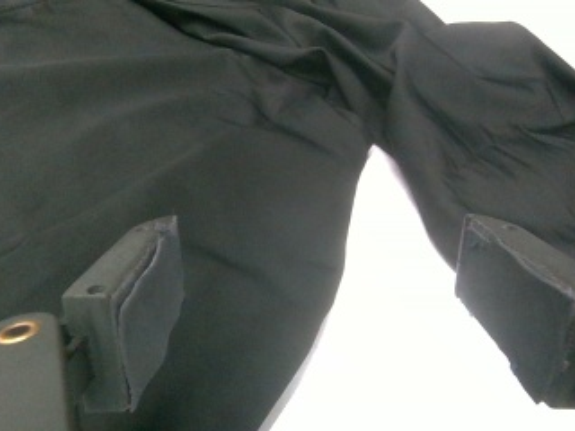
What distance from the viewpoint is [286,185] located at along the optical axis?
0.566 feet

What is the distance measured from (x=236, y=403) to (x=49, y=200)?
10.3 cm

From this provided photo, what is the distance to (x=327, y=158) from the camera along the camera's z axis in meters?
0.186

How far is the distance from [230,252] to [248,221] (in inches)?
0.62

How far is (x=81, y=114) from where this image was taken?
0.563ft

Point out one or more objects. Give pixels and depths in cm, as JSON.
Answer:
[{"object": "shorts", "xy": [124, 115], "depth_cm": 17.7}]

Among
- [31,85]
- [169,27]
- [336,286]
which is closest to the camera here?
[336,286]

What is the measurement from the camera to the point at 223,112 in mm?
188

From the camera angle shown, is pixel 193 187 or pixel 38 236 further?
pixel 193 187

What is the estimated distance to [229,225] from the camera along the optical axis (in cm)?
15.7

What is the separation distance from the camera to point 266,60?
0.681 ft

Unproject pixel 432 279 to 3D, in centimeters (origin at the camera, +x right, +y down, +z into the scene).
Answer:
(5.9, 2.6, 16.1)

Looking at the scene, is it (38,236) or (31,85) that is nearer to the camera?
(38,236)

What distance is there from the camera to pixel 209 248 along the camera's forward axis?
5.88 inches

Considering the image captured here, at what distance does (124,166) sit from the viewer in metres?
0.162

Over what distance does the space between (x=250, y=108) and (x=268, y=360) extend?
12.0 centimetres

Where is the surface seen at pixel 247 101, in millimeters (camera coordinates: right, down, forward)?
(-20, -57, 194)

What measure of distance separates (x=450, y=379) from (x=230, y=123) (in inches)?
5.58
